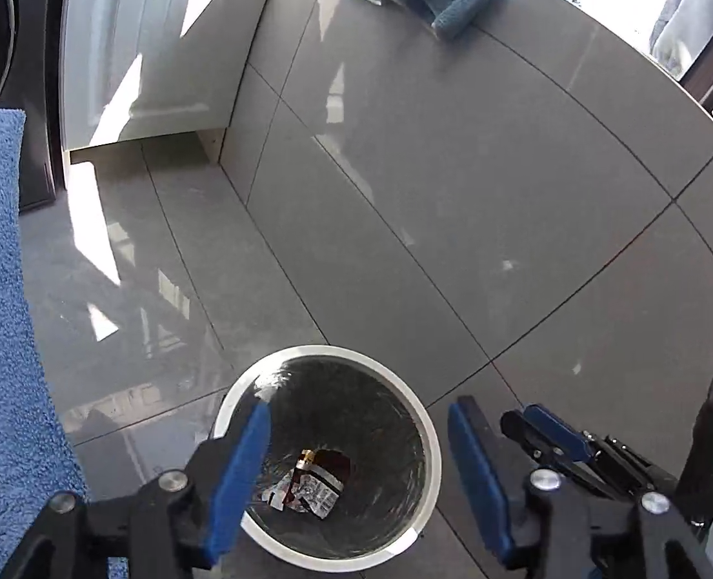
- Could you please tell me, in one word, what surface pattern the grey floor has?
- Tiled
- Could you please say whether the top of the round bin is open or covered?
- It is open
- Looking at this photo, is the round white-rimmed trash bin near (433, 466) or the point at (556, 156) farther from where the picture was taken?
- the round white-rimmed trash bin near (433, 466)
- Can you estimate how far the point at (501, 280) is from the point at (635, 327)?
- about 169 millimeters
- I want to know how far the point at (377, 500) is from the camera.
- about 467 millimeters
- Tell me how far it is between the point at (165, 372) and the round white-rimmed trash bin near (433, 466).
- about 463 millimeters
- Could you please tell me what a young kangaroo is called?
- A joey
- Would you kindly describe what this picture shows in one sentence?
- A gripper with blue-padded fingers is above a round, white-rimmed bin holding a crumpled wrapper, on a shiny grey tiled floor beside a blue mat.
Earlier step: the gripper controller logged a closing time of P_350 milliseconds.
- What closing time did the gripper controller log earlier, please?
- P_350 milliseconds
